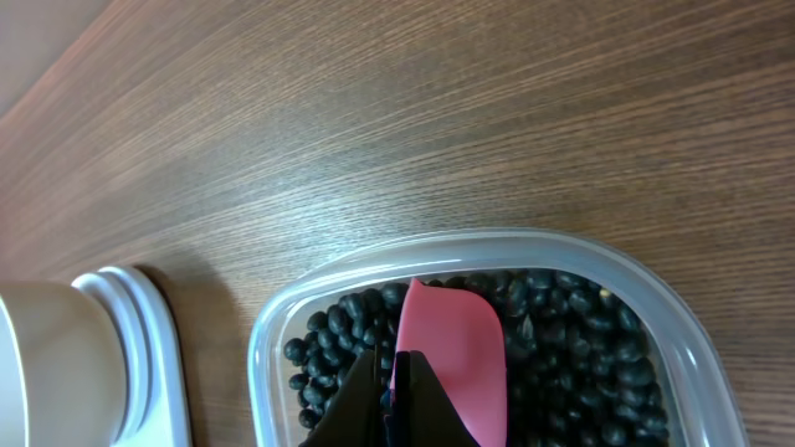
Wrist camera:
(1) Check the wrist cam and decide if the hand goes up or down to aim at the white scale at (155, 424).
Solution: down
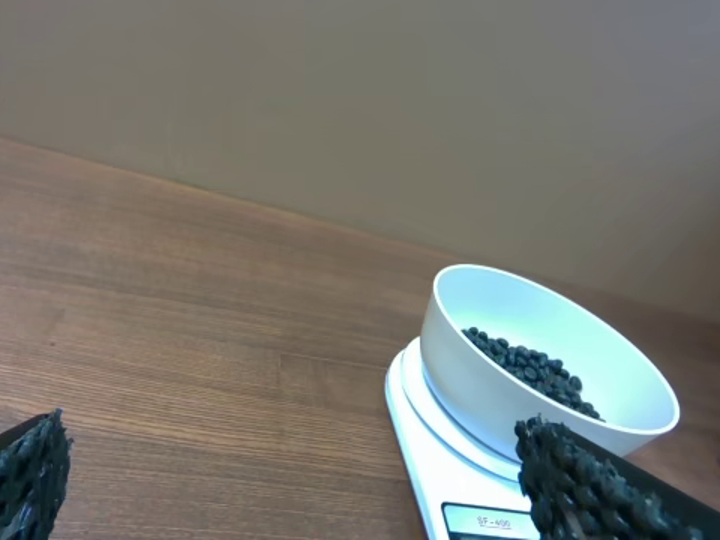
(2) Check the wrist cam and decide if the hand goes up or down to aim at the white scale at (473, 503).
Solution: down
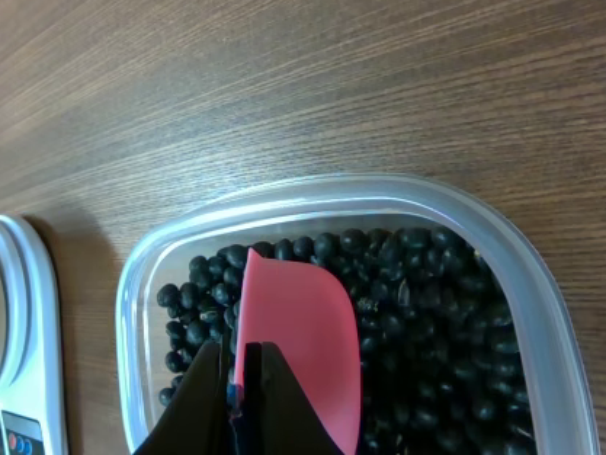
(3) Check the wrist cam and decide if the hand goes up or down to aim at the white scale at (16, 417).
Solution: down
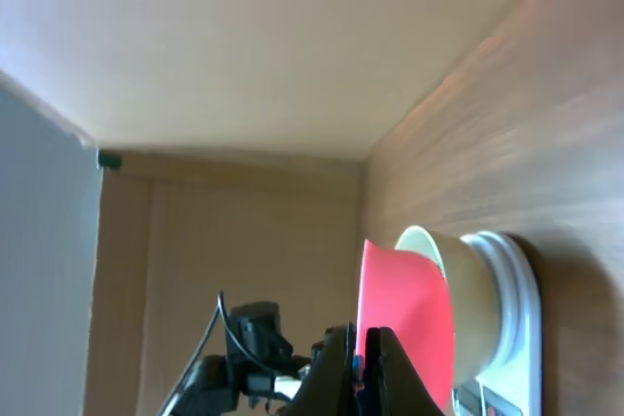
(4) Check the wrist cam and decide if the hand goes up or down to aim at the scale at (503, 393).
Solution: down
